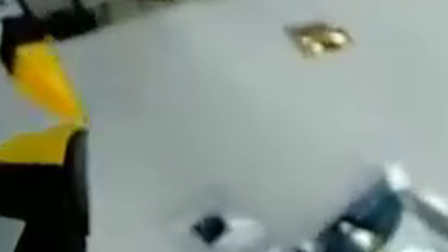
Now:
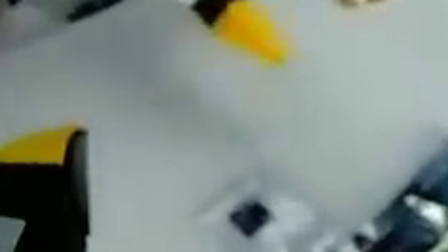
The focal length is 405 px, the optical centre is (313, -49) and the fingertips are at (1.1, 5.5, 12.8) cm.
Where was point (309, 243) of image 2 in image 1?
out of view
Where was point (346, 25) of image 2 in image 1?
[302, 71]
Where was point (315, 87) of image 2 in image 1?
[271, 124]
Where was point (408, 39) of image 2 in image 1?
[358, 86]
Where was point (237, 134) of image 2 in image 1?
[202, 159]
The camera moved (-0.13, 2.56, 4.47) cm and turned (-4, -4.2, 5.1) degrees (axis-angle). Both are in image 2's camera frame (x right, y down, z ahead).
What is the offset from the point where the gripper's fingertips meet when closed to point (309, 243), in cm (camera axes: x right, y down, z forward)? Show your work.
Same point in image 1: out of view, so can't triangulate
Depth ≈ 17.6 cm
Right of the camera ≈ -0.2 cm
Down from the camera ≈ 15.7 cm
From the fingertips = (right, down, depth) - fingertips = (-0.2, 15.7, 17.6) - (1.1, 5.5, 12.8) = (-1.3, 10.2, 4.8) cm
Between the fingers? no
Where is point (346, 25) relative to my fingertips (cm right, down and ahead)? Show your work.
Same point in image 1: (302, 71)
Lens distortion: too large to triangulate
Depth ≈ 36.6 cm
Right of the camera = (x - centre x) · depth / focal length = (346 - 313) · 36.6 / 405 = 3.0 cm
Down from the camera = (y - centre y) · depth / focal length = (25 - (-49)) · 36.6 / 405 = 6.7 cm
From the fingertips = (right, down, depth) - fingertips = (3.0, 6.7, 36.6) - (1.1, 5.5, 12.8) = (1.9, 1.2, 23.8) cm
Between the fingers? no
